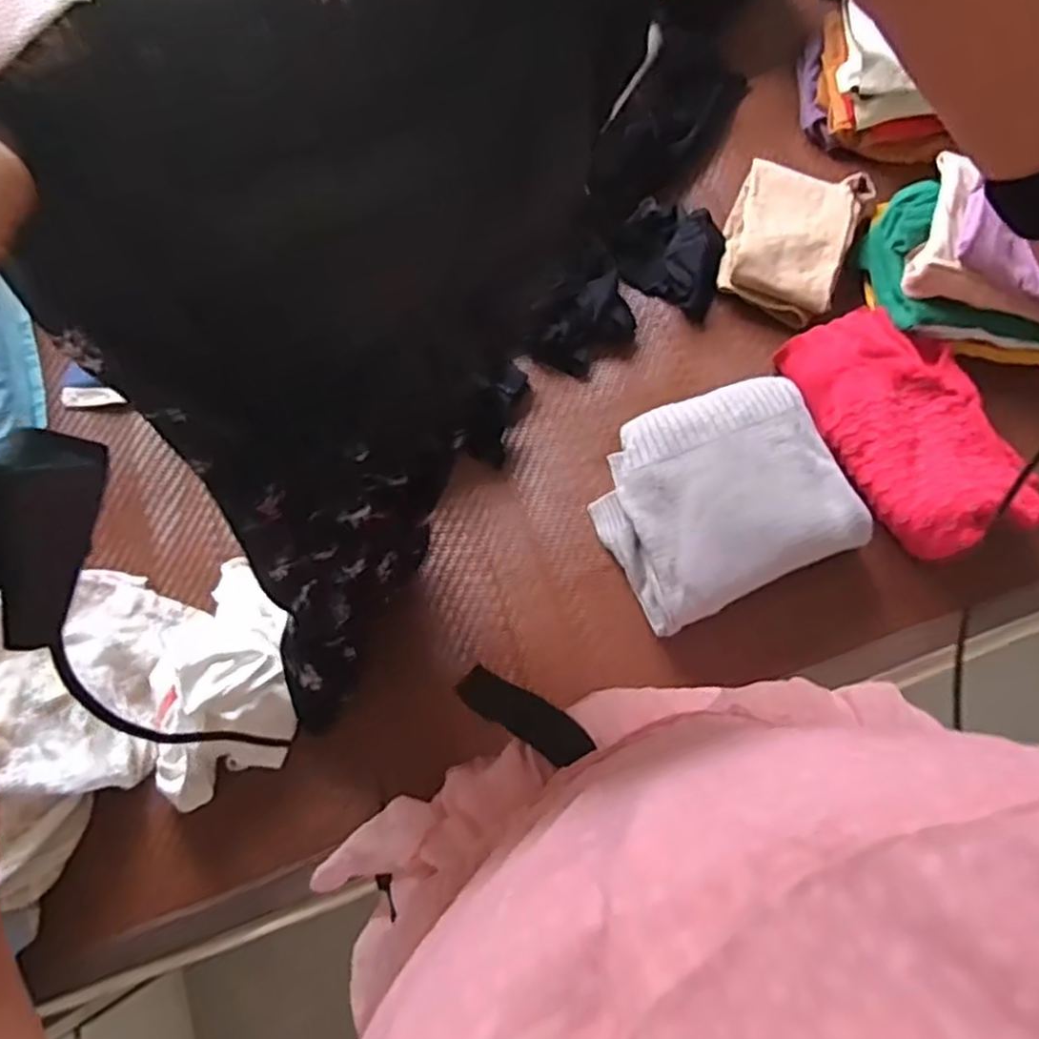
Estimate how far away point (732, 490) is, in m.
0.806
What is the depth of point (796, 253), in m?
0.947
